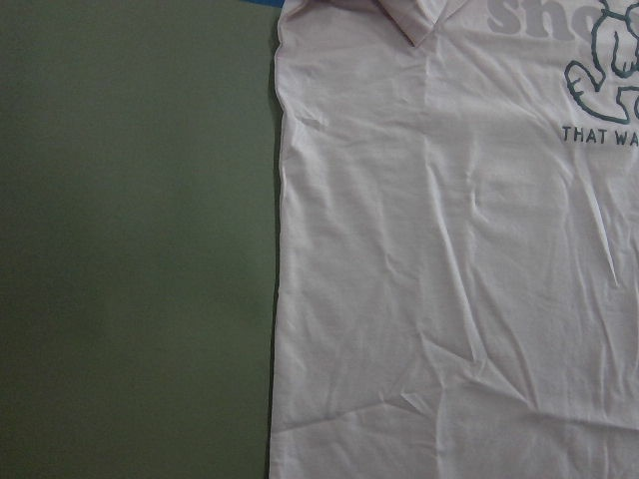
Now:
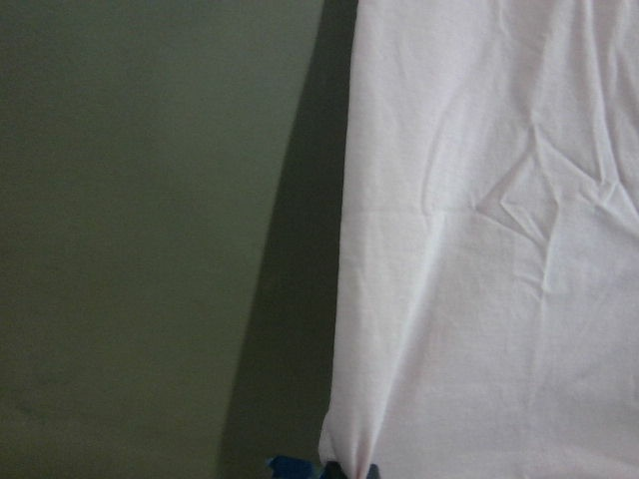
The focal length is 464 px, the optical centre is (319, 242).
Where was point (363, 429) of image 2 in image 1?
out of view
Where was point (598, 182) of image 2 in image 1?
[471, 362]
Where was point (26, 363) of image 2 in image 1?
out of view
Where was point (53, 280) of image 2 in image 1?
out of view
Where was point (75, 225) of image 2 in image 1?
out of view
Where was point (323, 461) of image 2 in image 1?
out of view
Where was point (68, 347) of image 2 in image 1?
out of view
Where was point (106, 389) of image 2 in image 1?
out of view
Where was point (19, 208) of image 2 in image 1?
out of view
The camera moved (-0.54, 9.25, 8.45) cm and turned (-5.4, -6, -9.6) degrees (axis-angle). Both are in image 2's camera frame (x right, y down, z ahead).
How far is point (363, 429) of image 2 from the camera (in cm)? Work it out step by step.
Same point in image 1: out of view, so can't triangulate
Depth ~ 14.9 cm
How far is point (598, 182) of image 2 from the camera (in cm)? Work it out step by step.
Same point in image 1: (471, 362)
Lens distortion: small
Without the rotation = (471, 362) rotated by (5.4, 6, 9.6) degrees = (503, 348)
Disparity in y = 348 - 182 = 166 px
Pixels from centre = 348 - 242 = 106 px
Depth = (focal length * move down - pixels from centre * move ahead) / disparity = (464 * 9.25 - 106 * 8.45) / 166 = (4292 - 895.7) / 166 = 3396.3 / 166 = 20.5 cm
